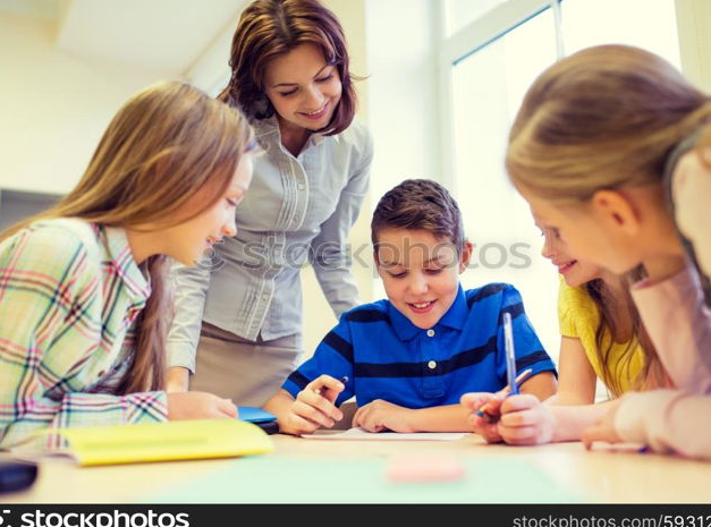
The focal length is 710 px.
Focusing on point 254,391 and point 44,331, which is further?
point 254,391

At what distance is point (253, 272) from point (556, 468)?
0.97m

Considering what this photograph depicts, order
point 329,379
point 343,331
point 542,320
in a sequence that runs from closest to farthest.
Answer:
point 329,379 → point 343,331 → point 542,320

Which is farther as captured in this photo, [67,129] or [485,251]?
[67,129]

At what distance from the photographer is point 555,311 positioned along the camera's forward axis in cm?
197

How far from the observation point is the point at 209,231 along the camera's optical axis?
3.14 feet

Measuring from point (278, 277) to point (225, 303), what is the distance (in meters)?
0.12

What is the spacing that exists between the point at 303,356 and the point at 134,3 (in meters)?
2.23

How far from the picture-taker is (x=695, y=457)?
0.59 meters

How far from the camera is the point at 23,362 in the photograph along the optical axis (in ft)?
2.49

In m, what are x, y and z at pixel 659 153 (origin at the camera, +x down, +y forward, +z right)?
(-0.09, 0.55, 0.24)

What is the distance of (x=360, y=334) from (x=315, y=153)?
381 mm

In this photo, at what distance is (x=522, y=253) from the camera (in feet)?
6.82

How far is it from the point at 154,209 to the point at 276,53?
19.0 inches

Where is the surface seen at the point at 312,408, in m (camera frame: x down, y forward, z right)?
(0.22, 1.07, -0.06)

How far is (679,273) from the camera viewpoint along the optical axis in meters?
0.62

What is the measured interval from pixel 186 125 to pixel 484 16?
1.51 metres

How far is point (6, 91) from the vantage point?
11.5 feet

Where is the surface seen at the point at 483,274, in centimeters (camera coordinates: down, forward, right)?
(4, 224, 41)

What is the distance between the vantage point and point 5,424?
29.5 inches

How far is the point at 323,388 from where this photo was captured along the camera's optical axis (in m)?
1.10

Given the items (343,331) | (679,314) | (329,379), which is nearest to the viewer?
(679,314)

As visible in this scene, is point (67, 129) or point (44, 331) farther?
point (67, 129)
